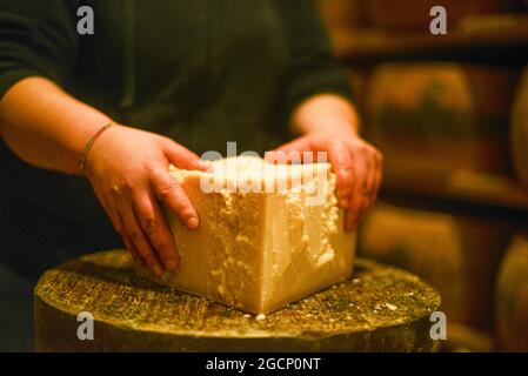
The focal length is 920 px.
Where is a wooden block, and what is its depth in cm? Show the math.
Location: (225, 328)
Endpoints: (34, 310), (429, 321)
Apparent size = sqrt((429 - 34)**2 + (321 - 310)**2) = 395 px
Real size ~ 41.5 cm
Depth = focal length * real size / apparent size = 920 * 41.5 / 395 = 96.7 cm
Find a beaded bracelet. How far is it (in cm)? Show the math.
Location: (89, 146)
Endpoints: (79, 168), (109, 122)
Apparent size = sqrt((109 - 79)**2 + (168 - 122)**2) = 55 px
Real size ~ 6.2 cm
Depth = focal length * real size / apparent size = 920 * 6.2 / 55 = 103.7 cm
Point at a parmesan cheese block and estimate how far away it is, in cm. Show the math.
Location: (259, 234)
Endpoints: (141, 272), (353, 234)
Apparent size = sqrt((353 - 141)**2 + (272 - 234)**2) = 215 px
Real size ~ 23.7 cm
Depth = focal length * real size / apparent size = 920 * 23.7 / 215 = 101.4 cm
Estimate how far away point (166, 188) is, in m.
1.00
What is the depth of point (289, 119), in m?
1.39
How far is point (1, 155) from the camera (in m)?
1.20
